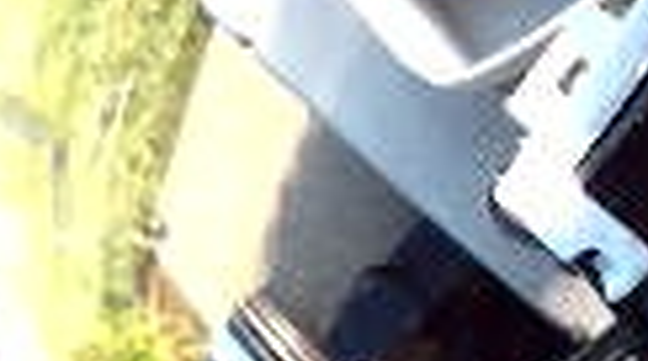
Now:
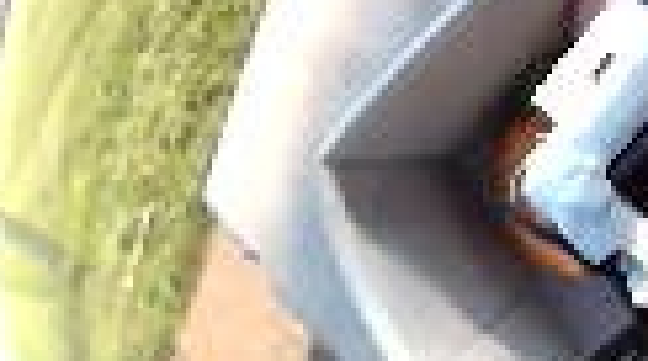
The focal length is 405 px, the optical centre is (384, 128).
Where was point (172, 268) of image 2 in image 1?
[152, 134]
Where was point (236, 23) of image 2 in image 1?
out of view
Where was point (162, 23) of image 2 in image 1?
out of view
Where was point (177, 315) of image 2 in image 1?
[157, 176]
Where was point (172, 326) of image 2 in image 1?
[151, 189]
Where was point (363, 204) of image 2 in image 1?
out of view
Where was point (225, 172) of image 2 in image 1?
out of view
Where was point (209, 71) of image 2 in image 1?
out of view
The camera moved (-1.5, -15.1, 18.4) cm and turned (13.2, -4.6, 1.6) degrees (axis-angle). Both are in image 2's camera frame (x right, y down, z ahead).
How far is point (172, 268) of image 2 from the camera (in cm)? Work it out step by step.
In image 1: (152, 134)
Lens distortion: too large to triangulate
Depth by eye ≈ 159.3 cm
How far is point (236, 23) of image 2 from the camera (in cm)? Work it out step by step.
In image 1: out of view, so can't triangulate
Depth by eye ≈ 141.8 cm
